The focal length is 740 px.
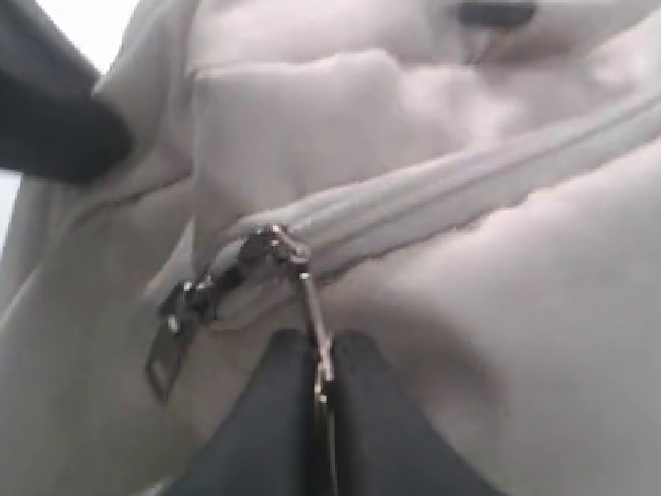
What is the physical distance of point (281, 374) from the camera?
10.1 cm

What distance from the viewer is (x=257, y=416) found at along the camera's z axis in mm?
91

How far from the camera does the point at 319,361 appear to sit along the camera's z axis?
106mm

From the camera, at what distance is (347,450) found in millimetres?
87

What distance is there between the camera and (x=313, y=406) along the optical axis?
0.10 metres

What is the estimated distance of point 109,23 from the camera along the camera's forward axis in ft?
1.56

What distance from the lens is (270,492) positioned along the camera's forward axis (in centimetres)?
7.6

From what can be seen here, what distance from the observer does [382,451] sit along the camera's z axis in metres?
0.08
